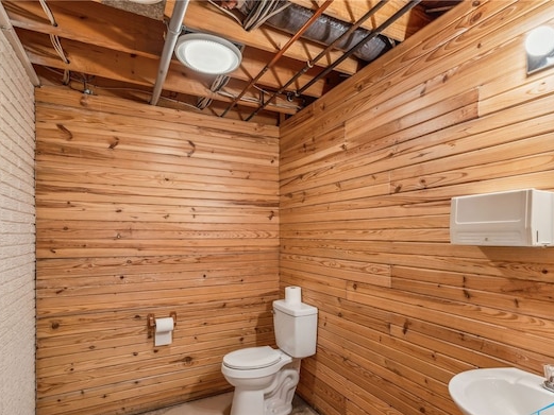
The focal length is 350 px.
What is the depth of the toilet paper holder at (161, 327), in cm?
280.6
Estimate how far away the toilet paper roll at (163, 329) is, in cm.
280.1
